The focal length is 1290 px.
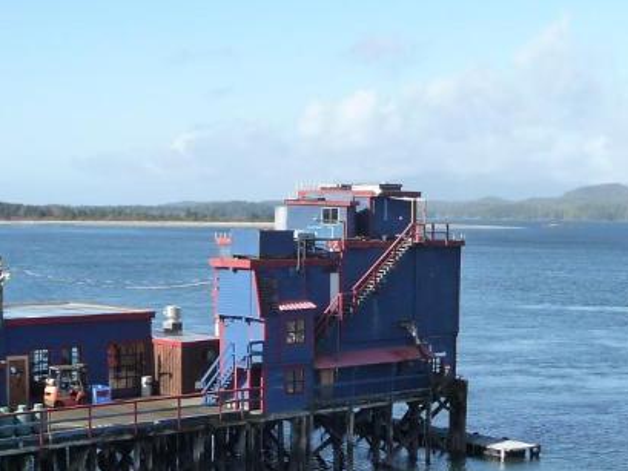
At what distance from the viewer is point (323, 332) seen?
49.5m

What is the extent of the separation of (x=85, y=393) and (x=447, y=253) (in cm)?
1731

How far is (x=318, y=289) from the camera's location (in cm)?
4890

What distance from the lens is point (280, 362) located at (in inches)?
1848

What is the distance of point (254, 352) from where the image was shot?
46512 millimetres

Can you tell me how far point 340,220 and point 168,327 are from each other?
801cm

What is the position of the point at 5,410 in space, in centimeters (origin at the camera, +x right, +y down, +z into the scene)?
(-1013, 574, 4169)

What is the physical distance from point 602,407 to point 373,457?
692 inches

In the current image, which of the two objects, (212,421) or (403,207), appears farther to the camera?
(403,207)

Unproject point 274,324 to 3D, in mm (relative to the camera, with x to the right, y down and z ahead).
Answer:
(-1460, 3256, 46774)

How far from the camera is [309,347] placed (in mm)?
48029

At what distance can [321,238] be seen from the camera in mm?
50475

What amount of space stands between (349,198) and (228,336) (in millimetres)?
8397

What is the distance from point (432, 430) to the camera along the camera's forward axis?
54.3 metres

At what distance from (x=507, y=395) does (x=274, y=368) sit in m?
24.9

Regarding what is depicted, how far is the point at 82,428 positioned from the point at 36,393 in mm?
4040

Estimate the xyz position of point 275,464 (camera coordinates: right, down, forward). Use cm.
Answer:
(-148, 884, 4924)

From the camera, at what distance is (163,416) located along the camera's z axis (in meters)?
44.0

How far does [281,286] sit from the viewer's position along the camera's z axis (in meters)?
47.3
